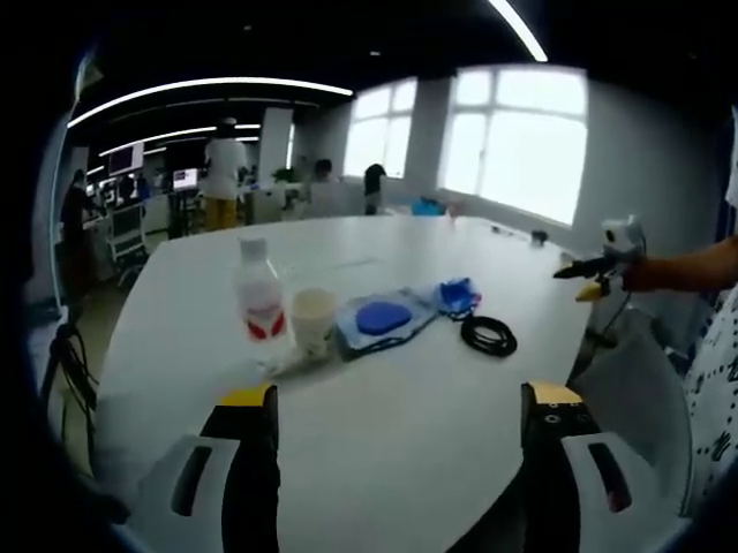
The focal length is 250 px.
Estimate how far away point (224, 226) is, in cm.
223.8
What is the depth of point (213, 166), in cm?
187.2
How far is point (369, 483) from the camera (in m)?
0.176
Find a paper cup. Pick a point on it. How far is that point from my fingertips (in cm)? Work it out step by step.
Where the fingertips would meet: pixel (387, 378), depth ≈ 12.4 cm
Paper cup: pixel (314, 304), depth ≈ 31.0 cm
Ahead = object depth − fingertip depth = 31.0 − 12.4 = 18.6 cm
Right of the fingertips ≈ -10.0 cm
Down from the fingertips ≈ -2.3 cm
Total distance = √(ahead² + right² + down²) = √(18.6² + (-10.0)² + (-2.3)²) = 21.2 cm
